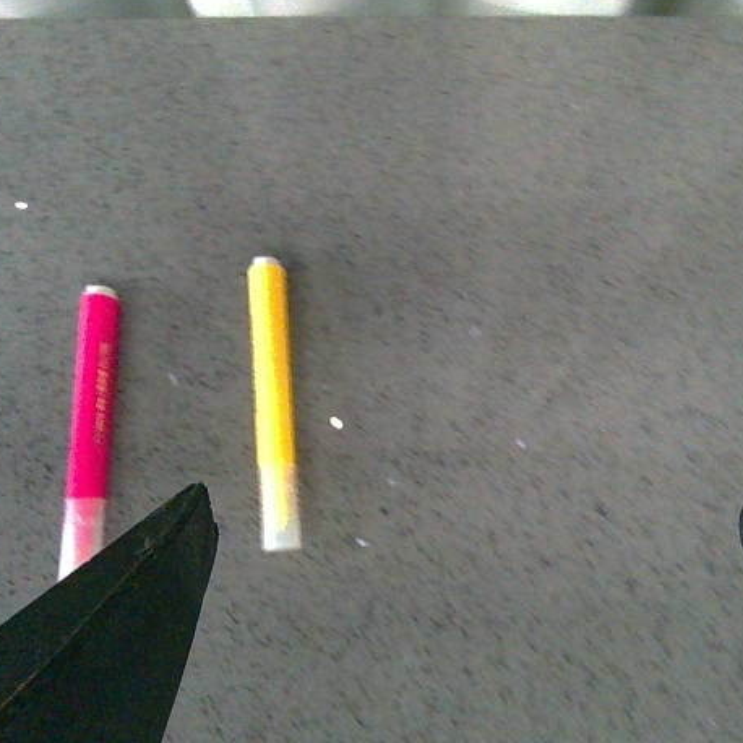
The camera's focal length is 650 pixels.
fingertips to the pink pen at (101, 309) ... 259 mm.
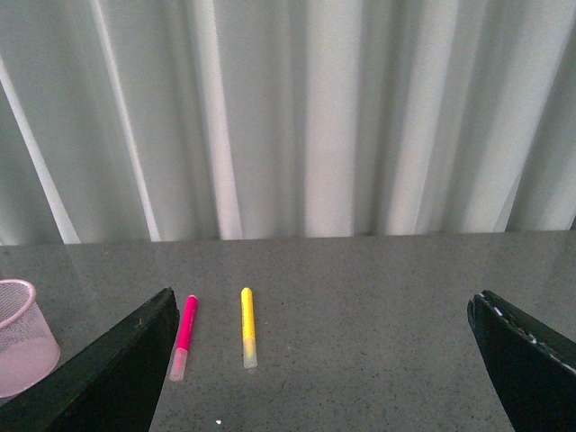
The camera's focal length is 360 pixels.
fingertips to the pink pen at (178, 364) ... 373 mm.
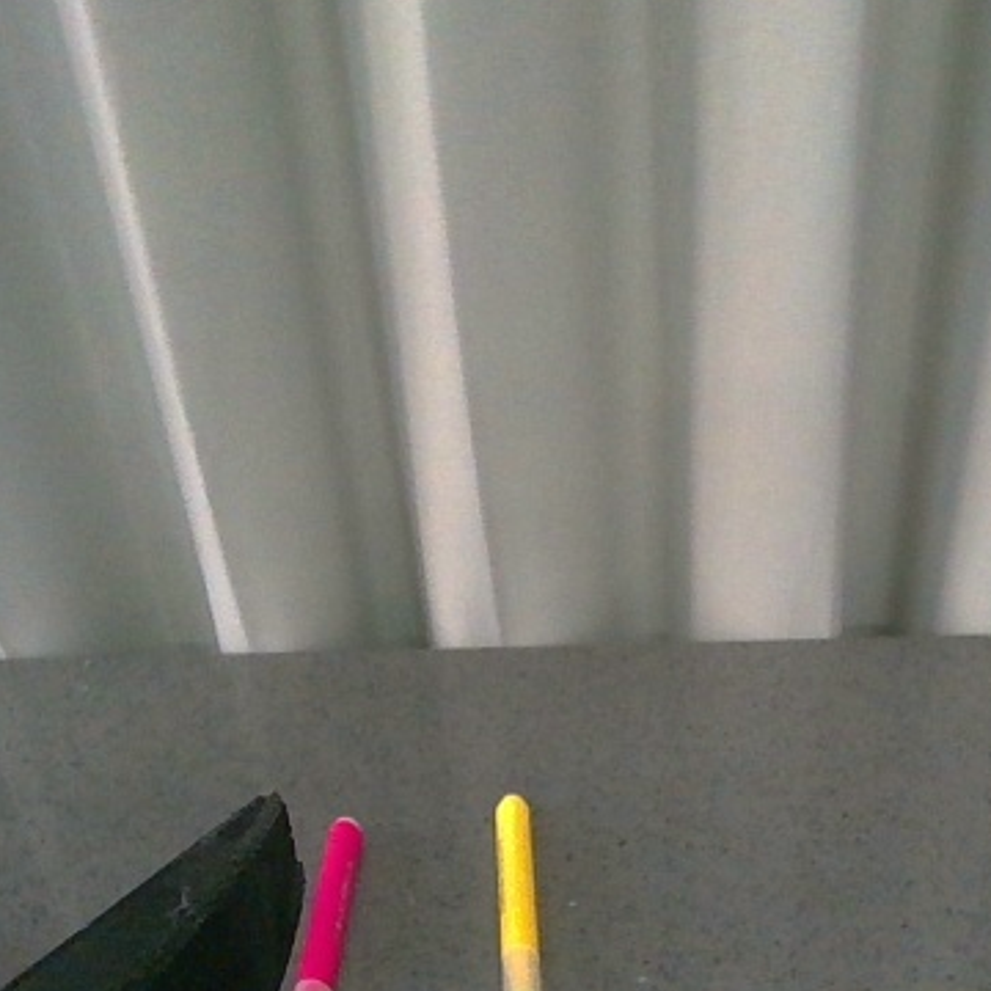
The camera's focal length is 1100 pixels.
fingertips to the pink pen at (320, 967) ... 387 mm.
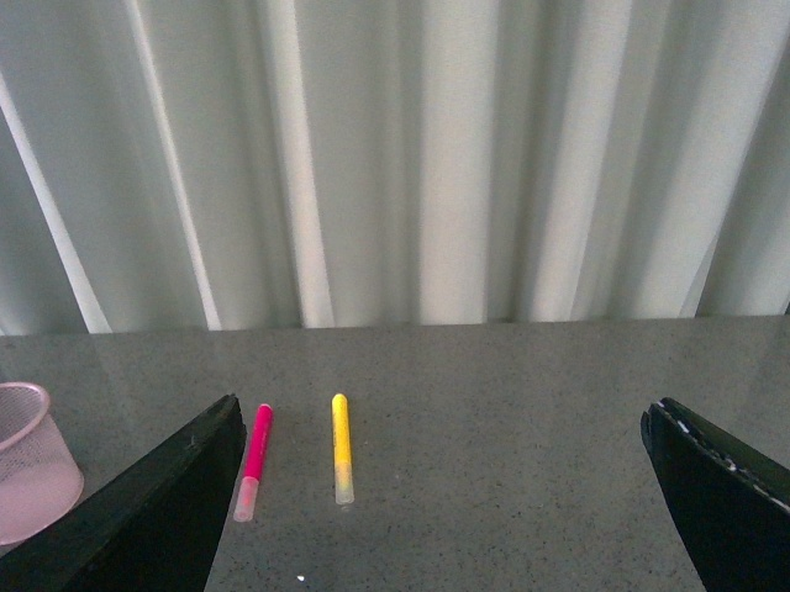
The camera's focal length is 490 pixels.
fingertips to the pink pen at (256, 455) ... 397 mm.
